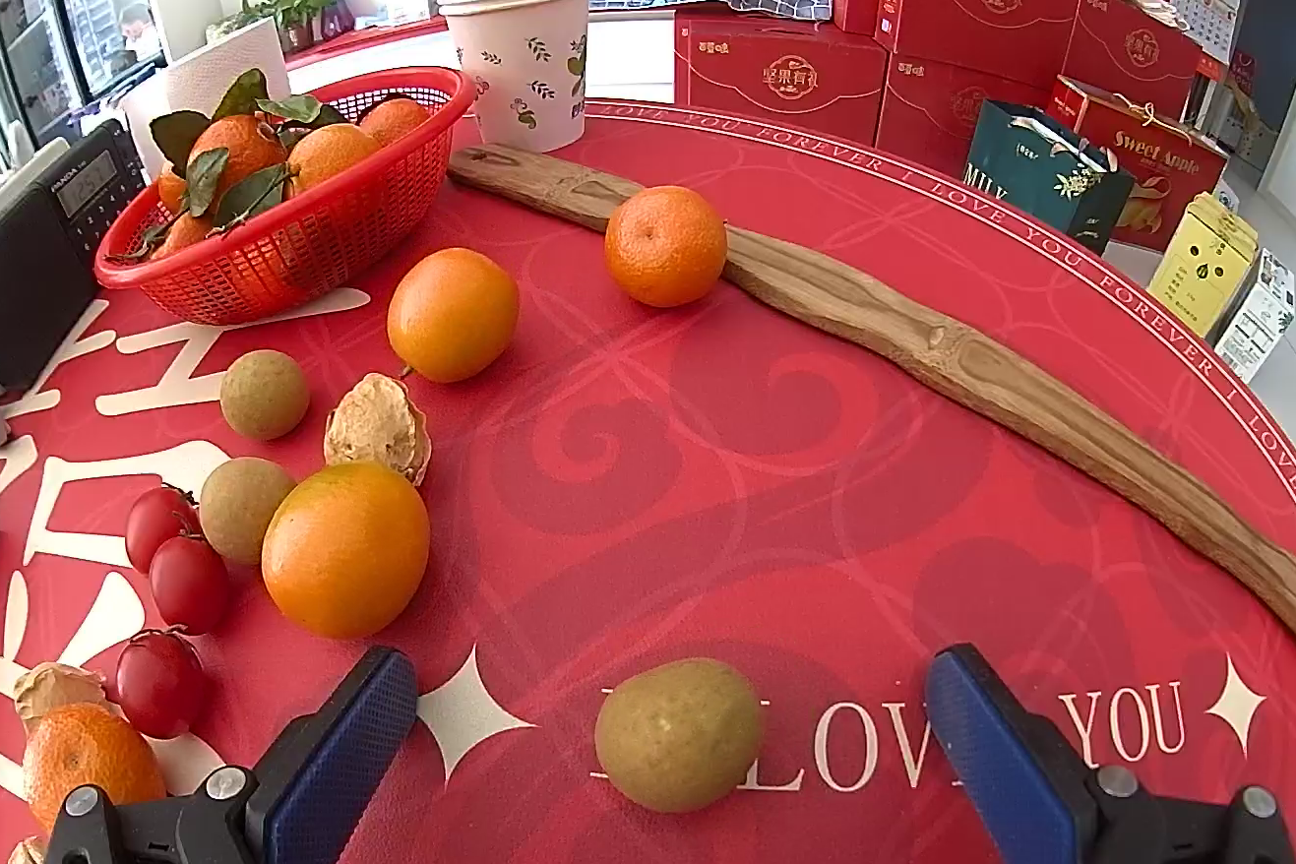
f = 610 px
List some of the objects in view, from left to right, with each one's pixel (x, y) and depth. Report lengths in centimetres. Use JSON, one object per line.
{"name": "red cherry tomato", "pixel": [189, 582], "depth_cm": 10.4}
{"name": "green-brown round fruit", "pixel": [239, 500], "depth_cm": 11.0}
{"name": "green-brown round fruit", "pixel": [264, 395], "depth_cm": 13.3}
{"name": "red plastic basket", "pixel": [310, 245], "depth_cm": 15.3}
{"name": "orange fruit", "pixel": [325, 153], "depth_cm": 14.2}
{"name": "orange fruit", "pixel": [345, 551], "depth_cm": 9.7}
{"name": "orange fruit", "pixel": [453, 313], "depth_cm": 14.1}
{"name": "orange fruit", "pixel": [665, 246], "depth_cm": 15.2}
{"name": "green-brown round fruit", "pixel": [679, 735], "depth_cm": 8.4}
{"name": "red gift box", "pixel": [825, 79], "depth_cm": 96.1}
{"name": "dark green gift bag", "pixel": [1023, 156], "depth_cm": 80.5}

